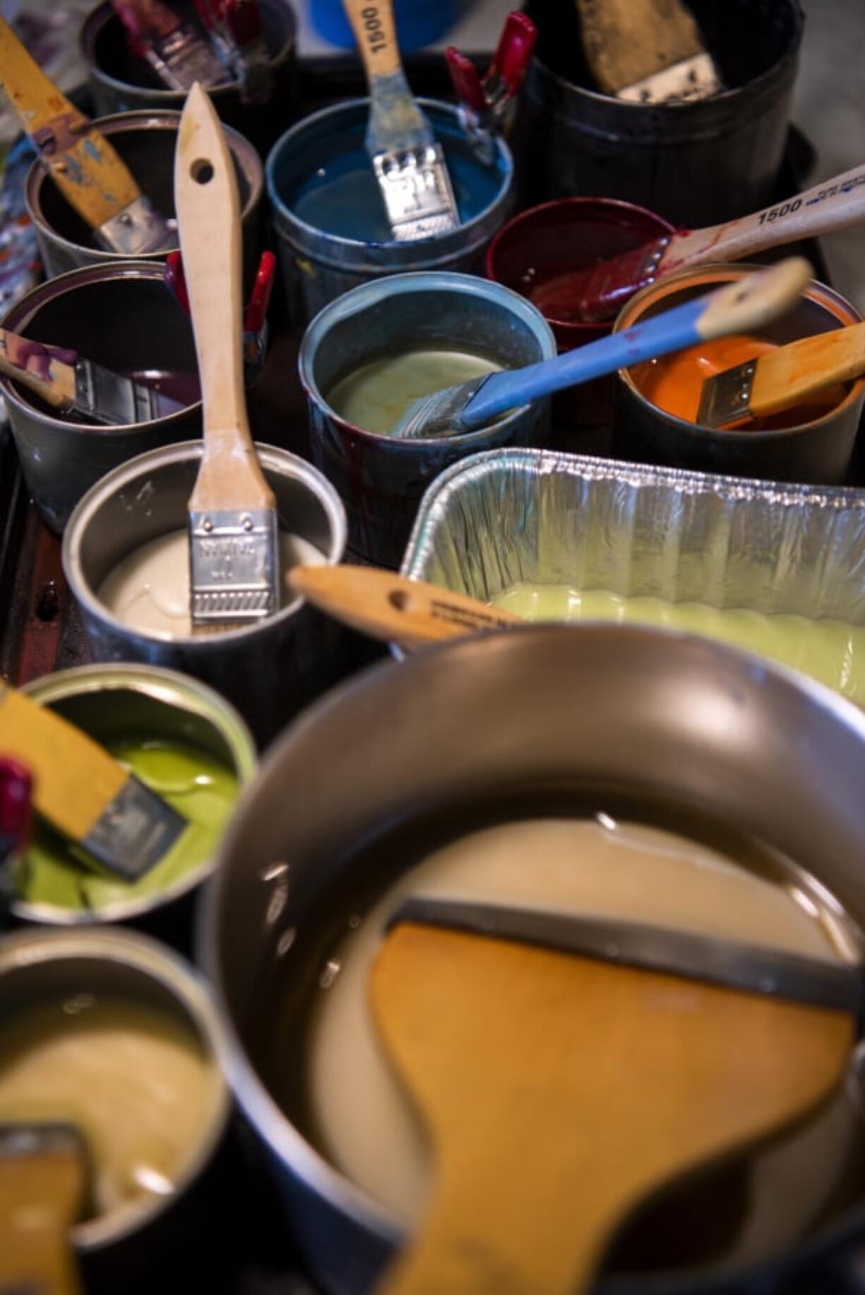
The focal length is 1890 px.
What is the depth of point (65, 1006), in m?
0.580
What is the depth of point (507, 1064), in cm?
54.0
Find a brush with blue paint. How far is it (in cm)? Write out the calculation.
Position in the image: (609, 354)
Endpoints: (392, 431), (808, 276)
Apparent span = √((808 − 392)² + (431 − 276)²) = 444 px
True span ≈ 15.5 cm
Depth = focal length × true span ÷ apparent span = 1890 × 15.5 ÷ 444 = 66.0 cm
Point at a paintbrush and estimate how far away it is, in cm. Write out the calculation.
Position in the image: (221, 373)
Endpoints: (197, 86), (240, 622)
Apparent span = √((240 − 197)² + (622 − 86)²) = 538 px
True span ≈ 19.8 cm
Depth = focal length × true span ÷ apparent span = 1890 × 19.8 ÷ 538 = 69.6 cm
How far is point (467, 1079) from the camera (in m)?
0.536
